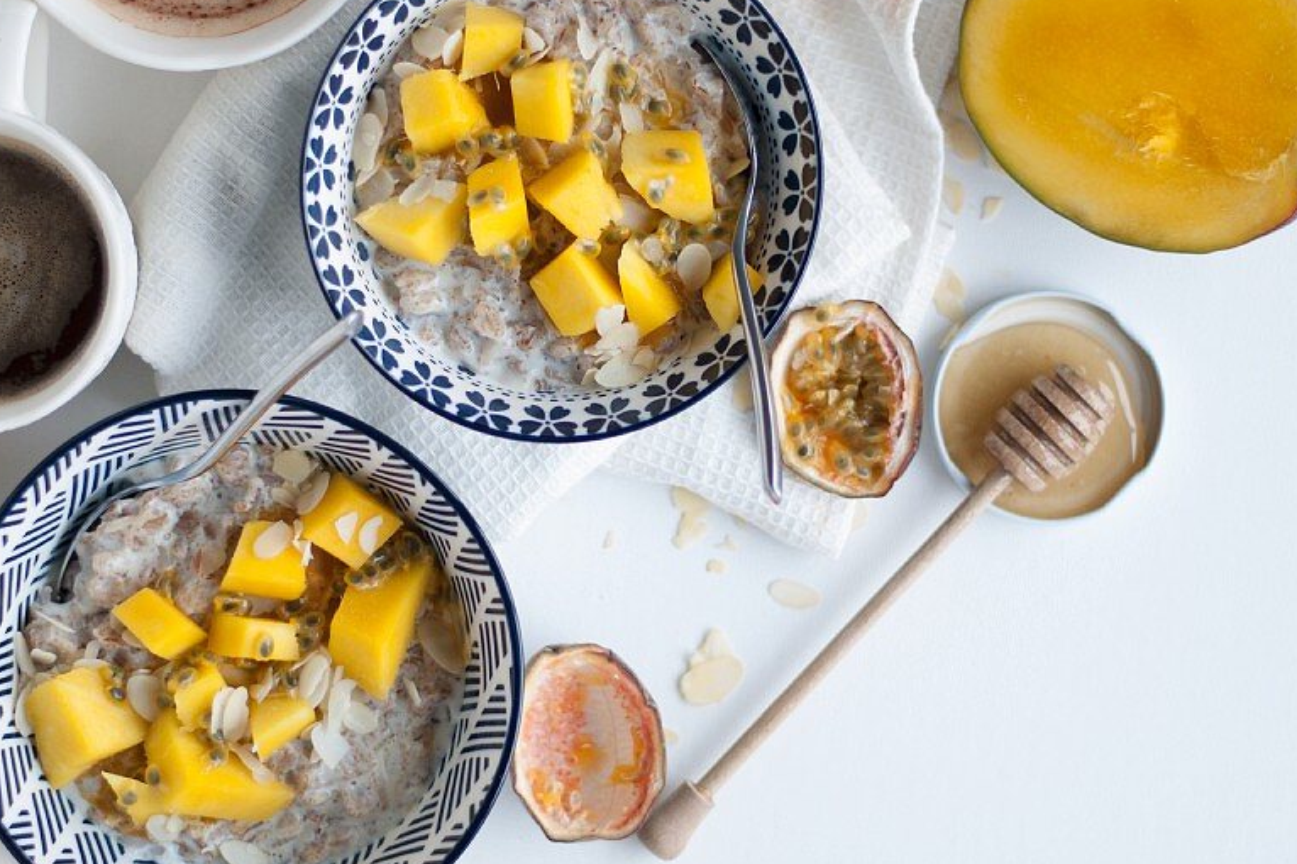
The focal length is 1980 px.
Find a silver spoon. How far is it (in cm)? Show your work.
Position in the image: (742, 276)
Edge pixels: (720, 46), (776, 500)
Size in pixels = √((776 − 720)² + (500 − 46)²) = 457 px
Physical size ≈ 12.2 cm
Depth = focal length × physical size ÷ size in pixels = 1980 × 12.2 ÷ 457 = 52.9 cm
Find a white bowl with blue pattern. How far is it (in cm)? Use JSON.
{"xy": [124, 859], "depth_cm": 51.9}
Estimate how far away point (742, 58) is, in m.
0.524
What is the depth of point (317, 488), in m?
0.522
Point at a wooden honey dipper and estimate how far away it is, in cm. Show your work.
Position in the image: (1021, 461)
Edge pixels: (649, 847), (1092, 383)
Size in pixels = √((1092 − 649)² + (847 − 383)²) = 642 px
Physical size ≈ 18.1 cm
Depth = focal length × physical size ÷ size in pixels = 1980 × 18.1 ÷ 642 = 55.8 cm
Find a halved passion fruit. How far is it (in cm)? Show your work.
Position in the image: (845, 397)
Edge pixels: (835, 304), (859, 497)
Size in pixels = √((859 − 835)² + (497 − 304)²) = 194 px
Physical size ≈ 5.4 cm
Depth = focal length × physical size ÷ size in pixels = 1980 × 5.4 ÷ 194 = 55.1 cm
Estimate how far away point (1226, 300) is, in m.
0.587
